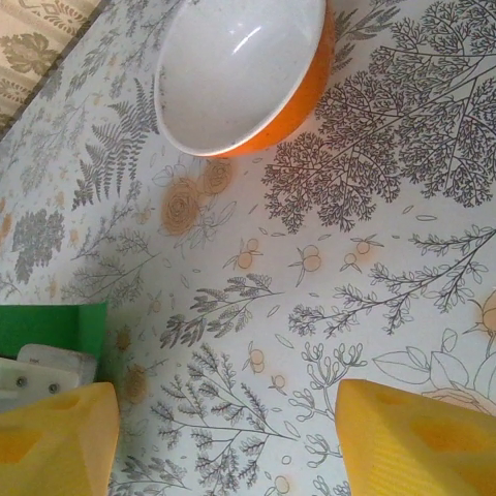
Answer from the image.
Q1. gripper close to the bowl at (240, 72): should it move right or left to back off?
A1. left

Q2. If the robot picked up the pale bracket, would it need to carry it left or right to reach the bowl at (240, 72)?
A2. right

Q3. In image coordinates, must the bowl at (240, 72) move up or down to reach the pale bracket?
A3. down

